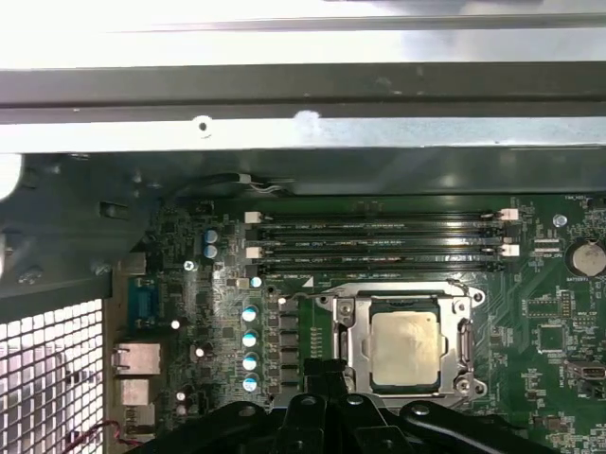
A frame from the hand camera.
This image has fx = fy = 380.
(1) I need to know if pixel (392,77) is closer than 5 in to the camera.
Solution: Yep
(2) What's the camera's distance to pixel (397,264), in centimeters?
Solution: 22.8
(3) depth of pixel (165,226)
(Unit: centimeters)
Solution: 23.1
